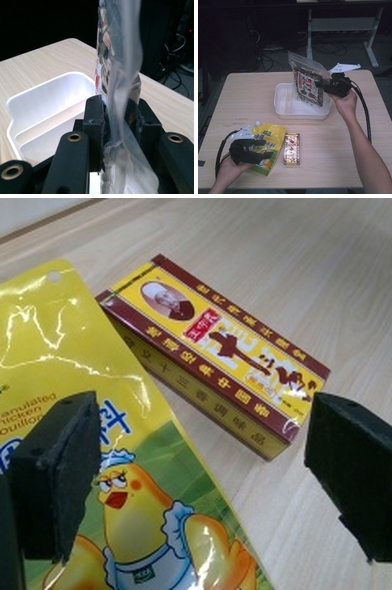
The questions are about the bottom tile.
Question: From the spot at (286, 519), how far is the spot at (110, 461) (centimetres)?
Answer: approximately 9.1 cm

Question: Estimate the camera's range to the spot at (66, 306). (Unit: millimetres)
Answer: approximately 171 mm

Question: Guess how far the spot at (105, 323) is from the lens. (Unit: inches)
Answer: approximately 6.8 in

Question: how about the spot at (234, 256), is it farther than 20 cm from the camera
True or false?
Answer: true

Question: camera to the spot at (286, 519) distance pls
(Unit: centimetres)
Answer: approximately 17.1 cm

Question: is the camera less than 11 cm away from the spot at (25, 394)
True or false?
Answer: false

